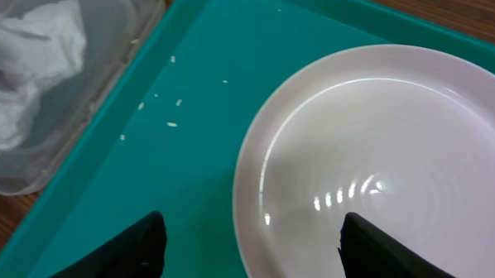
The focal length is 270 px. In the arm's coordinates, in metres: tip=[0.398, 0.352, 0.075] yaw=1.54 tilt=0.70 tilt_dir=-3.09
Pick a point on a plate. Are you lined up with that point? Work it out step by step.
Plate: at (387, 146)
Where the gripper would land if it went straight down: (260, 216)
Gap right in the image ~ 0.082 m
Gap up in the image ~ 0.044 m
Image right, in the arm's axes = (cos(yaw), sin(yaw)) = (cos(1.54), sin(1.54)) = (0.031, 1.000)
Image up, in the arm's axes = (-sin(yaw), cos(yaw)) = (-1.000, 0.031)
Move = gap right * image right + gap up * image up = 0.082 * (0.031, 1.000) + 0.044 * (-1.000, 0.031) = (-0.041, 0.083) m
New position = tip + move = (0.398, 0.352) + (-0.041, 0.083) = (0.357, 0.435) m
Length of the move = sqrt((-0.041)**2 + 0.083**2) = 0.093 m
Lined up (within 0.02 m)? 0.093 >= 0.02, so no
